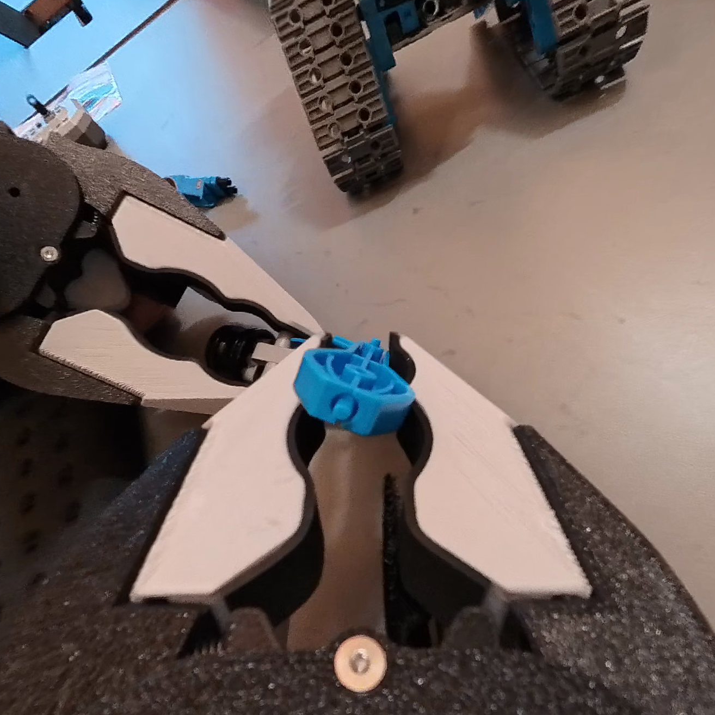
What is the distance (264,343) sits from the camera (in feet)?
0.655

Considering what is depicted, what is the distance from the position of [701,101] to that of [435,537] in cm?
24.0

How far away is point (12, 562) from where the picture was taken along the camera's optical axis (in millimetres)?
197

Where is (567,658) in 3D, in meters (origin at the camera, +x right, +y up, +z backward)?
(0.027, -0.038, -0.052)

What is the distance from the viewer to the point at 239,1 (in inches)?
18.52

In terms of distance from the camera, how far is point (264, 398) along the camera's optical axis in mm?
103

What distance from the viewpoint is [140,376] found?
173 millimetres

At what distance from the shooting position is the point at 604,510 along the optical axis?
73 mm

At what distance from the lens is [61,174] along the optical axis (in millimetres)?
172

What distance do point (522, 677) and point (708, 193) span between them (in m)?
0.206

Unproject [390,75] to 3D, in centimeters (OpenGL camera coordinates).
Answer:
(2.2, 18.5, -30.6)

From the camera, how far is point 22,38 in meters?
0.732

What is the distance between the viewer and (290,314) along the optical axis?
0.626ft

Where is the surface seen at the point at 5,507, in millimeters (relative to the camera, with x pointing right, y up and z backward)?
(-175, -76, -216)

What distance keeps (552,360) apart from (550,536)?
11.4cm

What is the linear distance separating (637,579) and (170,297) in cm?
20.8

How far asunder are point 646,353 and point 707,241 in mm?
53
